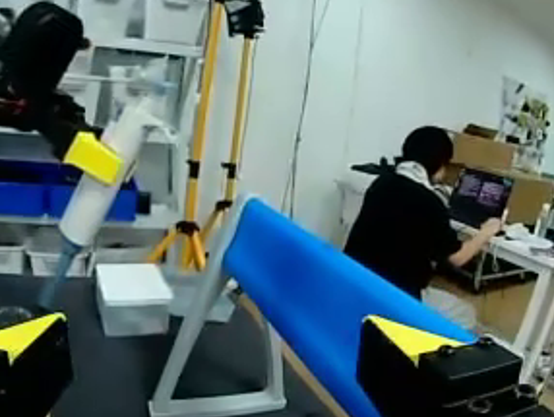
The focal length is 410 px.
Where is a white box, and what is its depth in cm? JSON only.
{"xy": [134, 295], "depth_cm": 57.8}
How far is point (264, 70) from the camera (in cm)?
253.4
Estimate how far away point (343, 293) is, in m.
0.216
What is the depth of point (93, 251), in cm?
203.0
